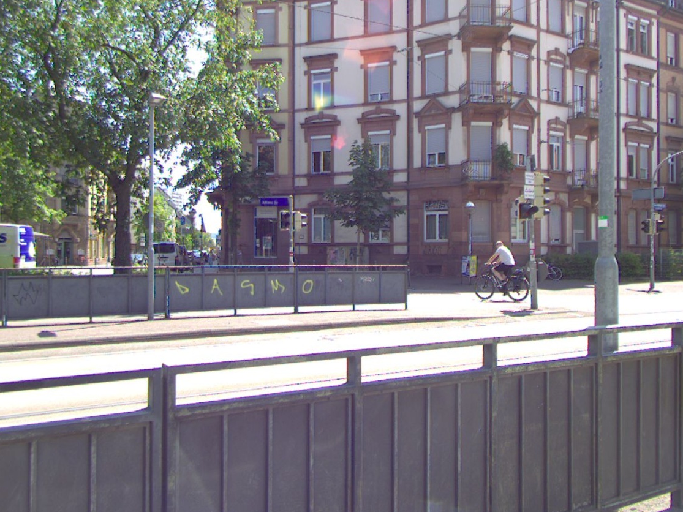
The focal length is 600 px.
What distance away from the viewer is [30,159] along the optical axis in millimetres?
19005

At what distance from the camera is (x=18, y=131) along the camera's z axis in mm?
17066

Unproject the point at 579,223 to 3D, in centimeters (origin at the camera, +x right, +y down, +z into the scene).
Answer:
(1340, -181, 3483)

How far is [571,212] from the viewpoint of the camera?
3457cm

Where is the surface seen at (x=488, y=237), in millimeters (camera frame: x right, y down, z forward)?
(7306, -869, 30654)

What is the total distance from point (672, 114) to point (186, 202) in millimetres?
30802

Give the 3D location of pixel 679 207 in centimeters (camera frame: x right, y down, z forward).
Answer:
(2147, -298, 3978)

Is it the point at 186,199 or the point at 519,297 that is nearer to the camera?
the point at 519,297

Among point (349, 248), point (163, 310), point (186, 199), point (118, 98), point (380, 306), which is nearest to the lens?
point (163, 310)

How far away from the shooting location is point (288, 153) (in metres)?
34.2

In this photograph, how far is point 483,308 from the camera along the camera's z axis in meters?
13.9

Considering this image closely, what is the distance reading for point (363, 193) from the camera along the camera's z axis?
2832 cm

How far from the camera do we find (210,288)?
1208 centimetres

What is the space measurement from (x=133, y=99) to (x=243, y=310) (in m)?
11.7

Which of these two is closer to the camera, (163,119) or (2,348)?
(2,348)

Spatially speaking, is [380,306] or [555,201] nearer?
[380,306]

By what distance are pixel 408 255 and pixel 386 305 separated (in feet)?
59.4

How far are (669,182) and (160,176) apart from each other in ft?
109

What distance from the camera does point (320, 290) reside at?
44.1ft

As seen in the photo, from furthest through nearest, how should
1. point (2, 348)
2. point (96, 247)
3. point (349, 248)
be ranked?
1. point (96, 247)
2. point (349, 248)
3. point (2, 348)

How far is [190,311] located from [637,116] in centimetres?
3381

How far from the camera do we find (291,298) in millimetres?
13061

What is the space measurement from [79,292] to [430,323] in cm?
666
